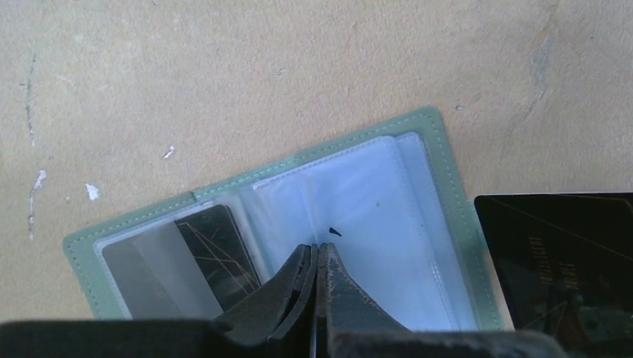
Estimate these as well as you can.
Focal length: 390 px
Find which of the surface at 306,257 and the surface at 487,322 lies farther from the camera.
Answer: The surface at 487,322.
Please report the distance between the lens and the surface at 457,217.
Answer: About 153 mm.
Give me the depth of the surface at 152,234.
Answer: About 158 mm.
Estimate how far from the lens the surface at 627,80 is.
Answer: About 146 mm.
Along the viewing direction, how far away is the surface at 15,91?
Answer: About 162 mm.
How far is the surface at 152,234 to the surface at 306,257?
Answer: About 70 mm.
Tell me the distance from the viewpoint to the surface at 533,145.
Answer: About 152 mm.
